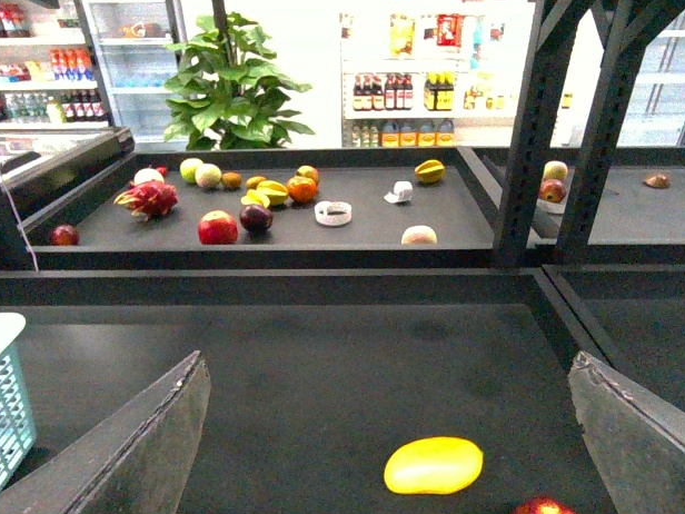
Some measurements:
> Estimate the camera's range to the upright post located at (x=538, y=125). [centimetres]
73 cm
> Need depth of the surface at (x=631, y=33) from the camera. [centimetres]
65 cm
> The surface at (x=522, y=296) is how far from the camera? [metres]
0.85 m
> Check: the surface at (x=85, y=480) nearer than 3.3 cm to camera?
no
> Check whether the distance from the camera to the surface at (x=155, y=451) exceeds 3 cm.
yes
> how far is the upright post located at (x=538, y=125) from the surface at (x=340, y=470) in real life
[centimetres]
61 cm
